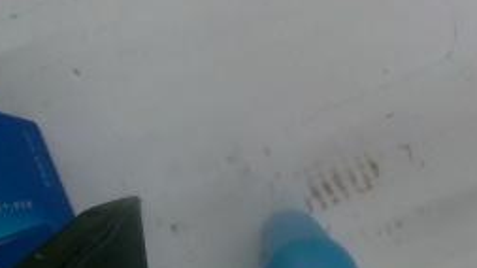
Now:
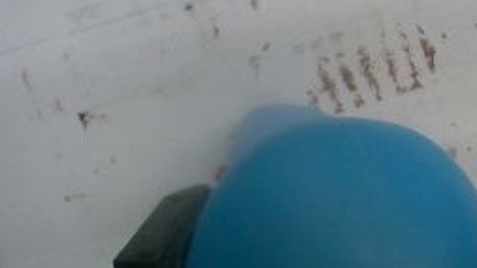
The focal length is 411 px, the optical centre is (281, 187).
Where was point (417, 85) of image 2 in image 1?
[370, 186]
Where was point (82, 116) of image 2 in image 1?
[173, 227]
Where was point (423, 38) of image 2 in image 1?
[369, 159]
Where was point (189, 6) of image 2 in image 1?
[231, 159]
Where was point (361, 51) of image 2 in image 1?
[333, 171]
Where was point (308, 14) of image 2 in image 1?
[299, 154]
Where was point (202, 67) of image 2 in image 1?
[241, 191]
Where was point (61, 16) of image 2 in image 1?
[159, 172]
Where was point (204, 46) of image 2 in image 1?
[241, 179]
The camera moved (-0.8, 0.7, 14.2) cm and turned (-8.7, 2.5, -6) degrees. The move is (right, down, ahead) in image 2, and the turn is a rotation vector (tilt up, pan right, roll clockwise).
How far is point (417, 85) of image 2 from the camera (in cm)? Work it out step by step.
Match in image 1: (370, 186)
Lens distortion: small
With the camera's turn undone = (370, 186) rotated by (8.7, -2.5, 6) degrees = (355, 132)
Parallax in x = 355 - 417 = -62 px
Pixels from centre = 355 - 281 = 74 px
Depth = (focal length × move right - pixels from centre × move ahead) / parallax = (411 × (-0.8) - 74 × 14.2) / (-62) = (-328.8 - 1050.8) / (-62) = -1379.6 / (-62) = 22.3 cm
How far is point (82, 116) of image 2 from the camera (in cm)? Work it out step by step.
Match in image 1: (173, 227)
Lens distortion: small
With the camera's turn undone = (173, 227) rotated by (8.7, -2.5, 6) degrees = (153, 152)
Parallax in x = 153 - 82 = 71 px
Pixels from centre = 153 - 281 = -128 px
Depth = (focal length × move right - pixels from centre × move ahead) / parallax = (411 × (-0.8) - (-128) × 14.2) / 71 = (-328.8 - (-1817.6)) / 71 = 1488.8 / 71 = 21.0 cm
